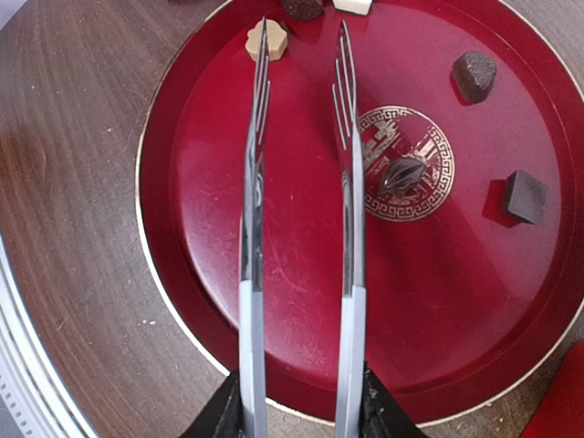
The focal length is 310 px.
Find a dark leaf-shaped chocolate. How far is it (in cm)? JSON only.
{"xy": [404, 172], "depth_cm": 16.0}
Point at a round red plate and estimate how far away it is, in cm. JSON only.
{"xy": [475, 291], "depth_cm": 16.1}
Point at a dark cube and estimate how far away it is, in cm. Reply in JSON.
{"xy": [526, 192], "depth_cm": 14.5}
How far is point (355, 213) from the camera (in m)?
0.092
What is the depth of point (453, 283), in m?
0.163
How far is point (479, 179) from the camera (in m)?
0.167
